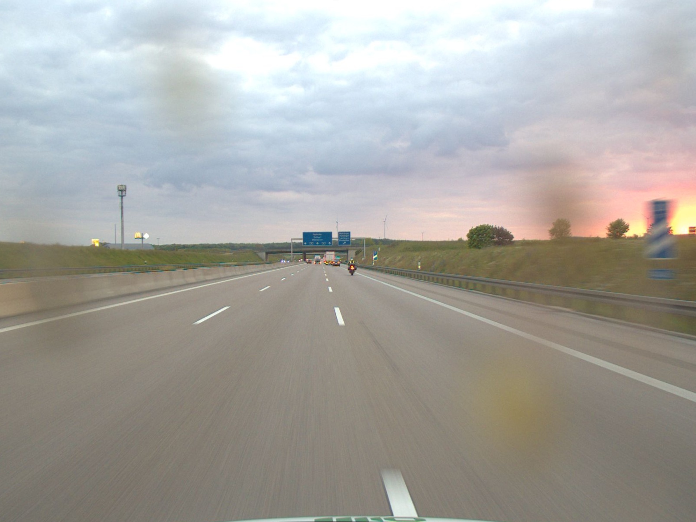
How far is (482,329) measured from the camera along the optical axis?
1593 centimetres

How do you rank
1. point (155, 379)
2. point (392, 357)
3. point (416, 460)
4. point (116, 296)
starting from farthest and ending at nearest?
point (116, 296) → point (392, 357) → point (155, 379) → point (416, 460)

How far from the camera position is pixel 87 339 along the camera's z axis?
518 inches

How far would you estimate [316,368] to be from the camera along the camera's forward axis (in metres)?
9.96

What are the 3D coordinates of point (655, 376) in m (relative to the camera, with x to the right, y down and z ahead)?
(4.22, 1.50, 9.74)

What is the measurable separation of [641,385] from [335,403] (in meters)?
4.07

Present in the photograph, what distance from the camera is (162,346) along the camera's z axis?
12278 millimetres

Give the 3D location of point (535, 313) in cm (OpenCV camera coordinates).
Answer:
(564, 151, 2132)

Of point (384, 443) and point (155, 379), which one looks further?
point (155, 379)

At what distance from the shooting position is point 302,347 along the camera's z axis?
40.8 feet

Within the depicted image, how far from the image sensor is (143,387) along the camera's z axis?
840cm

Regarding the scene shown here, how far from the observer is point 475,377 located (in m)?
9.42

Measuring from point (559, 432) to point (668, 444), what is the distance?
2.93ft

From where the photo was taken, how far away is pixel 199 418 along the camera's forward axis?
6.81 meters

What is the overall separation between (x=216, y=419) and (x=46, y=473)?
1.97m

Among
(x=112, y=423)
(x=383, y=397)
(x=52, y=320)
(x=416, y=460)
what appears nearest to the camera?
(x=416, y=460)

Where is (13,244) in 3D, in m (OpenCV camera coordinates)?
(-37.32, -1.72, 77.56)

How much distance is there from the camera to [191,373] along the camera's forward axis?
9559 millimetres

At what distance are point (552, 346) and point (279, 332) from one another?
18.1 feet

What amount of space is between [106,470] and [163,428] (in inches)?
49.7

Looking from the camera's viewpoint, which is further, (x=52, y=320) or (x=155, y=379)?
(x=52, y=320)

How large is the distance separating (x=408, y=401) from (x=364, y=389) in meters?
0.79
